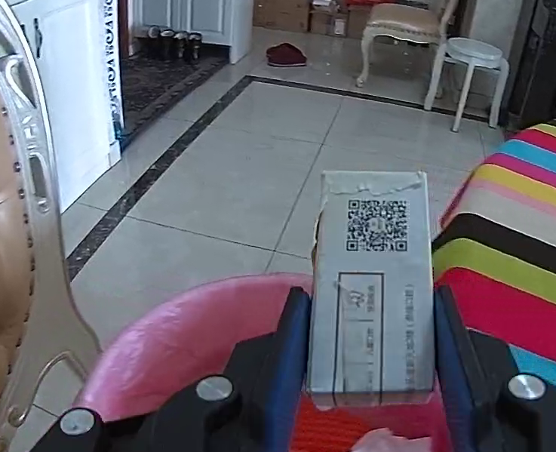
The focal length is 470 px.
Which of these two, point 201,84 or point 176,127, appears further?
point 201,84

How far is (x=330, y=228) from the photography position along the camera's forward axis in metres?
0.126

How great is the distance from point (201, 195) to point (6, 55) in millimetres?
1362

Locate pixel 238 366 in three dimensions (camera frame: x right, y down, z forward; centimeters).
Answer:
(-0.9, 2.8, 9.2)

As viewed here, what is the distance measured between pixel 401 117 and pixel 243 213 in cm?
121.6

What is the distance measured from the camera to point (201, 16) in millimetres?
2875

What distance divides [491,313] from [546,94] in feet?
7.939

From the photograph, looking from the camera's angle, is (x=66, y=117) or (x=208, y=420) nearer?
(x=208, y=420)

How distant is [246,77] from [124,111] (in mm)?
847

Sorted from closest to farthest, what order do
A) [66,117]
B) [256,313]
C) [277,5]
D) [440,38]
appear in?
1. [256,313]
2. [66,117]
3. [440,38]
4. [277,5]

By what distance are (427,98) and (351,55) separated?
0.991m

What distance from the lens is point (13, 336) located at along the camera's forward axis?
472 millimetres

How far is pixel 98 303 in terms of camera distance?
133.4 centimetres

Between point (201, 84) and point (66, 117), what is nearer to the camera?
point (66, 117)

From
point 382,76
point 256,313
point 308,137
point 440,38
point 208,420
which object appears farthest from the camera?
point 382,76

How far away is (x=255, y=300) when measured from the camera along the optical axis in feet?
1.051

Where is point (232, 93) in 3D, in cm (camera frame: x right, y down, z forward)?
(-27.5, -74.7, 260.0)

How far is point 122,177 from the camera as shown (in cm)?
187.1

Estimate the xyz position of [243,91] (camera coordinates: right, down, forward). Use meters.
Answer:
(-0.217, -0.771, 2.633)

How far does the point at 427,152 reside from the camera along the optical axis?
84.36 inches

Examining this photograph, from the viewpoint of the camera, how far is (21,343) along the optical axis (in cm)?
49.7

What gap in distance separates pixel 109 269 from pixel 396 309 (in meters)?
1.466

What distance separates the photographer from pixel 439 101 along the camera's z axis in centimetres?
258.4
